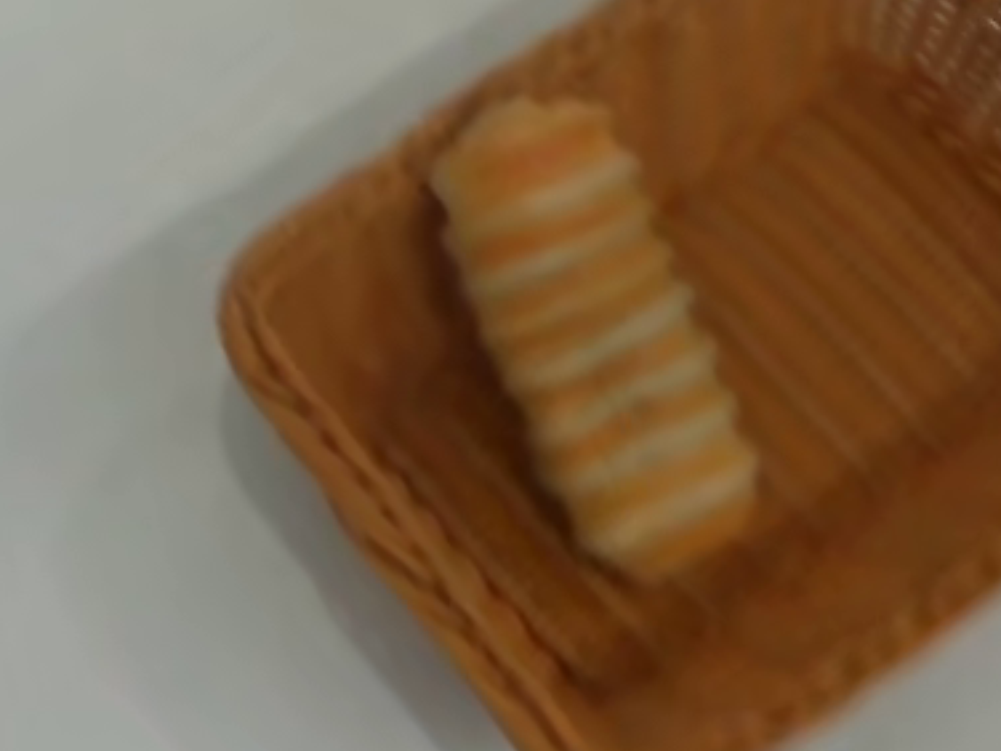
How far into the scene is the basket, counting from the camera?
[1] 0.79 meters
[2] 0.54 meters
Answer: 2
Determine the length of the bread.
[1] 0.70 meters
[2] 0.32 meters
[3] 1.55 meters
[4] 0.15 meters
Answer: 4
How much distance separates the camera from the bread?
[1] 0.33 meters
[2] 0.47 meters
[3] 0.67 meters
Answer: 2
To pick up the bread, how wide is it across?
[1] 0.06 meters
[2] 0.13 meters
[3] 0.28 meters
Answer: 1
